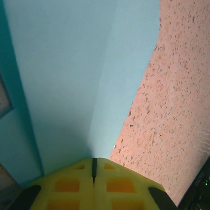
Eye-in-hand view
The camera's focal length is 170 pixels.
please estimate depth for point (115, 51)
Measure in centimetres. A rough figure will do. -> 8
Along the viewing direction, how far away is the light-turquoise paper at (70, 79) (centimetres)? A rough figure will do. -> 7
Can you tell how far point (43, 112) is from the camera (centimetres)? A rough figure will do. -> 6
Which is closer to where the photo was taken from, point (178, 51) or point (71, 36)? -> point (71, 36)
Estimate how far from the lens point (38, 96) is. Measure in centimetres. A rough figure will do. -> 6
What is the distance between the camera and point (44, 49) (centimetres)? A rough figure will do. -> 6
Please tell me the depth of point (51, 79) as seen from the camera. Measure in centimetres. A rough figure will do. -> 6
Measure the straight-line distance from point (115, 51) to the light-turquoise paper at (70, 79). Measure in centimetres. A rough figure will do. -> 3
